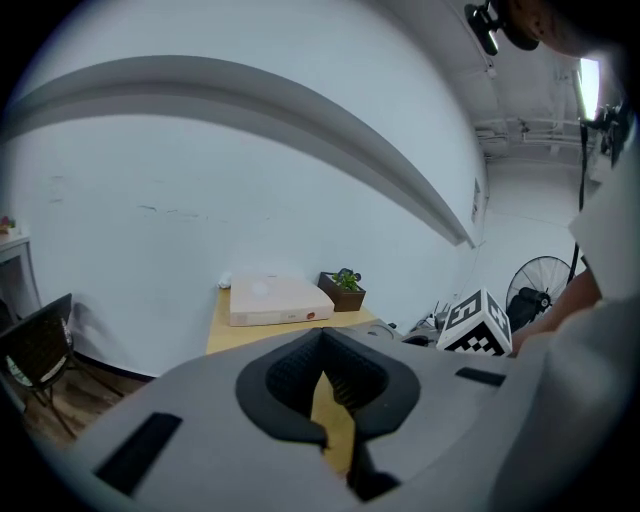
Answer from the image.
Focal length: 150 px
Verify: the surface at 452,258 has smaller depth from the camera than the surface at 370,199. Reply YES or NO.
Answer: NO
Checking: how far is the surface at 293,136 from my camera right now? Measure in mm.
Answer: 491
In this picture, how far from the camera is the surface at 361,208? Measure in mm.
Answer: 731
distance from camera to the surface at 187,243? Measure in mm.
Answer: 435
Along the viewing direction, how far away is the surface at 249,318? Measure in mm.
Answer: 361
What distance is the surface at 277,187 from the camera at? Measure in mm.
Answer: 532
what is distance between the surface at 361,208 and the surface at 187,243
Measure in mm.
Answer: 767
